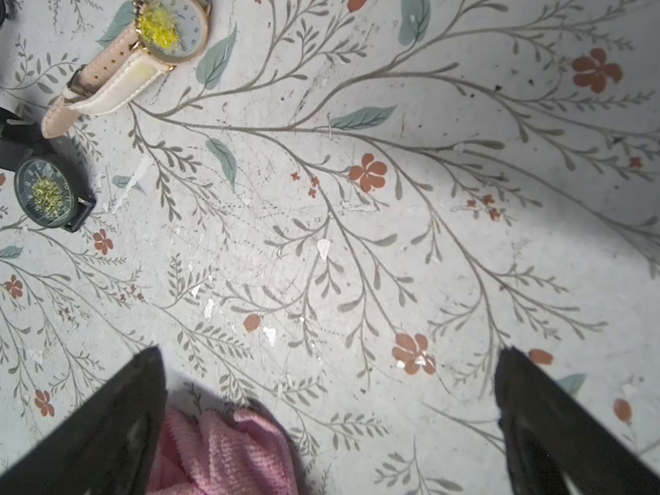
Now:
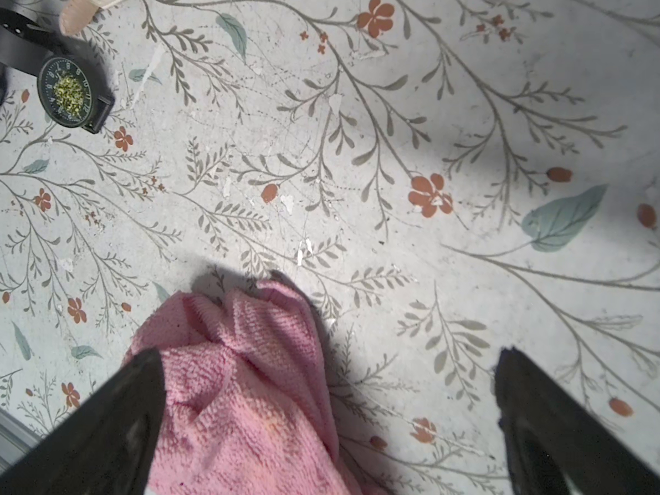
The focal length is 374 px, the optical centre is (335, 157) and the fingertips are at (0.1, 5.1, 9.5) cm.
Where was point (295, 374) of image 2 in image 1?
out of view
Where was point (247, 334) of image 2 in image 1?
[222, 477]
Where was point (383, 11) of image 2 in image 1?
[376, 168]
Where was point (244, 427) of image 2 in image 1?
out of view
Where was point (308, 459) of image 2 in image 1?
out of view
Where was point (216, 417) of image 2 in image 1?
out of view
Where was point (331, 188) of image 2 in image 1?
[315, 329]
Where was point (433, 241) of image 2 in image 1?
[414, 398]
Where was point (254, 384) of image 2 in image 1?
out of view
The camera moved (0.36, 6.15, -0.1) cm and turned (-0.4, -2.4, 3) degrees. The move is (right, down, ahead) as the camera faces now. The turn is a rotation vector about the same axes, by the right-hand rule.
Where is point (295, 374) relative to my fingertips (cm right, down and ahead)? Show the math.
In image 1: out of view, so can't triangulate
Depth ≈ 17.4 cm
Right of the camera ≈ -1.9 cm
Down from the camera ≈ 9.4 cm
From the fingertips = (right, down, depth) − fingertips = (-1.9, 9.4, 17.4) − (0.1, 5.1, 9.5) = (-2.0, 4.3, 7.9) cm
If I closed now, would that point be between the fingertips? no
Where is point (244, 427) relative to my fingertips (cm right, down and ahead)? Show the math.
In image 1: out of view, so can't triangulate
Depth ≈ 16.4 cm
Right of the camera ≈ -4.0 cm
Down from the camera ≈ 11.1 cm
From the fingertips = (right, down, depth) − fingertips = (-4.0, 11.1, 16.4) − (0.1, 5.1, 9.5) = (-4.1, 6.0, 6.9) cm
If I closed now, would that point be between the fingertips? no
